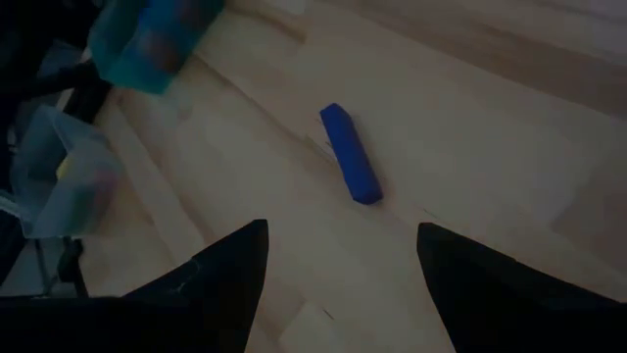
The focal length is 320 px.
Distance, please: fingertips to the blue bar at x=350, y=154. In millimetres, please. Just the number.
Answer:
119
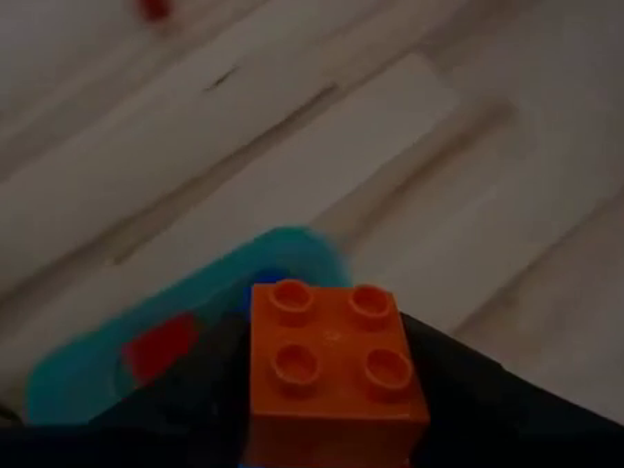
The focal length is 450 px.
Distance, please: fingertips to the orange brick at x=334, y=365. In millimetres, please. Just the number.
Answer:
28
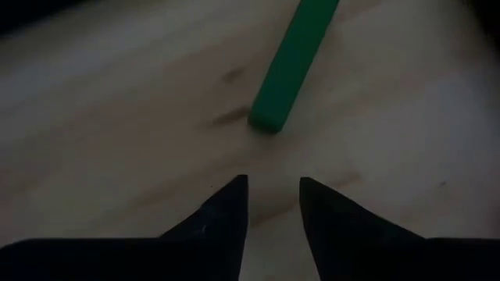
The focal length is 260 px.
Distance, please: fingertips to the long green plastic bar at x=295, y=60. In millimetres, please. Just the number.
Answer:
57
